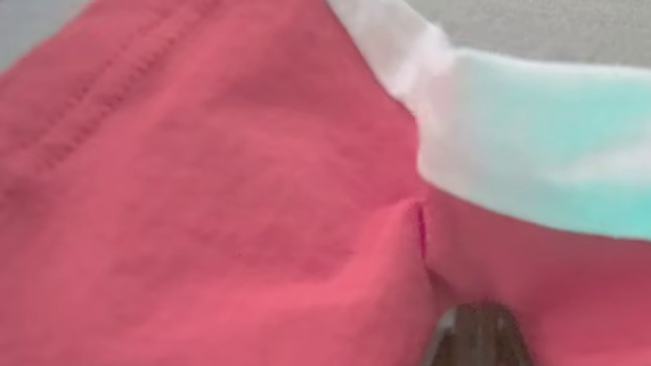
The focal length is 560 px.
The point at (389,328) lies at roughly 8.4 cm from the camera.
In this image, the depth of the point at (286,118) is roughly 10.8 cm.
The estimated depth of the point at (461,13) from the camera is 21.0 cm.
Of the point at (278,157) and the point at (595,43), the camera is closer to the point at (278,157).
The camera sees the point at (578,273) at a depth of 7.9 cm.
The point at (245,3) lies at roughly 12.0 cm from the camera.
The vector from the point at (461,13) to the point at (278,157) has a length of 13.5 cm.
